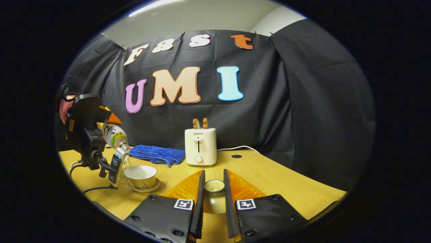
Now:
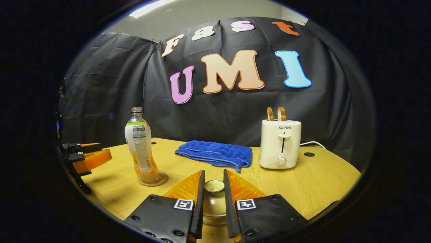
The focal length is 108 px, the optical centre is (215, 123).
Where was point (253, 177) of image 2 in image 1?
[180, 171]
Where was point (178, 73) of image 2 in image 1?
[133, 85]
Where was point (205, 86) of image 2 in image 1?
[152, 99]
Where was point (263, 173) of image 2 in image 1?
[189, 168]
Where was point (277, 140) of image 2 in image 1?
[194, 143]
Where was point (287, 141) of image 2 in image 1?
[201, 144]
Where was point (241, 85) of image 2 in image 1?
[181, 99]
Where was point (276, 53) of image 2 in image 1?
[218, 69]
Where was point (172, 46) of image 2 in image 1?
[135, 56]
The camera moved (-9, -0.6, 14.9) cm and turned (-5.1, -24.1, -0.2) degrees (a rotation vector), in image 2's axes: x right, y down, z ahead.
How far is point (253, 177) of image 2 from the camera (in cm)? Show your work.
Same point in image 1: (180, 171)
Lens distortion: too large to triangulate
Depth ~ 27.9 cm
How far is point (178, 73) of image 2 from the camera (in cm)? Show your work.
Same point in image 1: (133, 85)
Lens distortion: too large to triangulate
Depth ~ 81.9 cm
